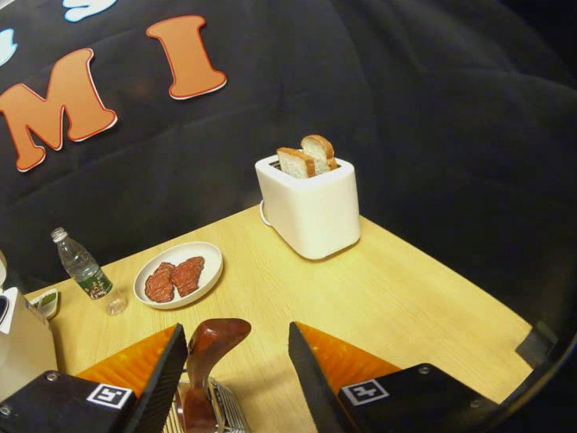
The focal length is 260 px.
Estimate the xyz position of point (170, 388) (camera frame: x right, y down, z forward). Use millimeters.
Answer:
(-51, 97, 87)

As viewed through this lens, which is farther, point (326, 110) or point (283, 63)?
point (326, 110)

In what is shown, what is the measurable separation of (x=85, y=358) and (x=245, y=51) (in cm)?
92.7

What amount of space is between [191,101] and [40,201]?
0.570 meters

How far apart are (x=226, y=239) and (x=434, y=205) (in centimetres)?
63.9

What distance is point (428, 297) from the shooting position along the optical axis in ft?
0.977

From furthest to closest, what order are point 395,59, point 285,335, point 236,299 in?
point 395,59, point 236,299, point 285,335

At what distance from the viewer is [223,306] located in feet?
1.250

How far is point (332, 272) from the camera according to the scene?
398mm

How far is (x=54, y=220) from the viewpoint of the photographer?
0.523m

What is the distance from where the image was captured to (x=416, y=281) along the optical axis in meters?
0.330

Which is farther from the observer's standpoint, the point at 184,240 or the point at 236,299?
the point at 184,240

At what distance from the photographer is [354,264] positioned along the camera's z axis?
40.1 cm

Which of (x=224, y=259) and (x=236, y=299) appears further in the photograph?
(x=224, y=259)

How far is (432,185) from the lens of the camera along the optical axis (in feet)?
2.292

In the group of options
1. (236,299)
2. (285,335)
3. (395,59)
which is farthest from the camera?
(395,59)

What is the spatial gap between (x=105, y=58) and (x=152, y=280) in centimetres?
67.3

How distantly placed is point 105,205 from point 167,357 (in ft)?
2.243

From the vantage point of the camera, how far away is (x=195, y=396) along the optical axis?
12.8 centimetres

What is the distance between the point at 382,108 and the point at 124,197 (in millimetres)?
856

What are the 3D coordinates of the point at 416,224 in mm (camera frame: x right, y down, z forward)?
(447, 32, 801)

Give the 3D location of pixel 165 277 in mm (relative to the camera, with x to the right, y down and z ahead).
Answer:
(-246, 143, 461)

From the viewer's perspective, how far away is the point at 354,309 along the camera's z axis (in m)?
0.320
